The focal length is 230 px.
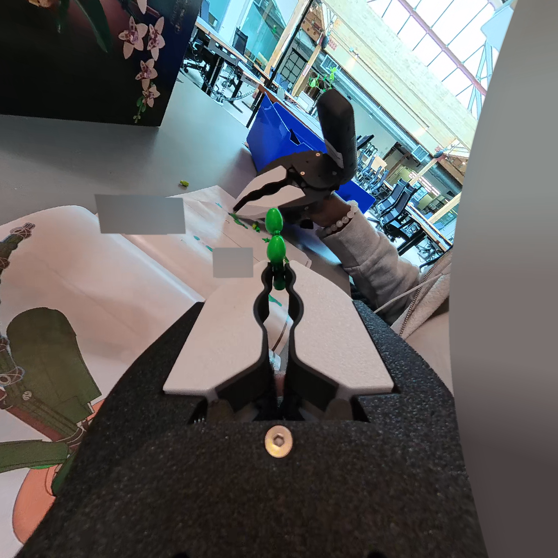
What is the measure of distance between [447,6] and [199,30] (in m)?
4.653

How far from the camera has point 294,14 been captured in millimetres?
4796

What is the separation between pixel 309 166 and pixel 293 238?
4.16 inches

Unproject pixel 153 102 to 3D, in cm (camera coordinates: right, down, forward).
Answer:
(-16.4, -23.1, 30.7)

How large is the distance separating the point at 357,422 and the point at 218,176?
0.376 metres

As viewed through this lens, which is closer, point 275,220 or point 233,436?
point 233,436

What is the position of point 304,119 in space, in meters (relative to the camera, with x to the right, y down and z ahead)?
(0.206, -1.273, 1.872)

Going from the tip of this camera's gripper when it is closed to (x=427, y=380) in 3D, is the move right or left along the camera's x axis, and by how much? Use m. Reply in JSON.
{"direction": "right", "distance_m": 0.041}

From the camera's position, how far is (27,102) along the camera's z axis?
194 mm

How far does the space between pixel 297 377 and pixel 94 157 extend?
271mm

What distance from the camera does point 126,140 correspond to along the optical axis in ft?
0.886

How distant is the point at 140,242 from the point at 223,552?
19.0cm

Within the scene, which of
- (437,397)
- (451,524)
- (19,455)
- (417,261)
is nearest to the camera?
(451,524)

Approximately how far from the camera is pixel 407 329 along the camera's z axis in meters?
0.296

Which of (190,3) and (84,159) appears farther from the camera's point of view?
(190,3)

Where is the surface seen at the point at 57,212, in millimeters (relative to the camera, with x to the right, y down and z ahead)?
(-136, -41, 144)

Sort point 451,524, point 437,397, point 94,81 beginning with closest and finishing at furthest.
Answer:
point 451,524
point 437,397
point 94,81

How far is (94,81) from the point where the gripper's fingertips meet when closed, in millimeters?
268

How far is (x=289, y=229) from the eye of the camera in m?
0.388

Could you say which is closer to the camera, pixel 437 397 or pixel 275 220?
pixel 437 397

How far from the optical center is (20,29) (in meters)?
0.163

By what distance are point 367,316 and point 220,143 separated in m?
0.508

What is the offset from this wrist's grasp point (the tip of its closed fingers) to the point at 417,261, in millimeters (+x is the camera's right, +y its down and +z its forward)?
(2594, -327, 4251)

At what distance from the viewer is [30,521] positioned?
7.7 cm

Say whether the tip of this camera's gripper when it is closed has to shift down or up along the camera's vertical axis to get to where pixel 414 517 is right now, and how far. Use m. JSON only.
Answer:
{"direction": "down", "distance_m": 0.049}

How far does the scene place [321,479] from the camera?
4.4 centimetres

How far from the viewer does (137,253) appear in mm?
169
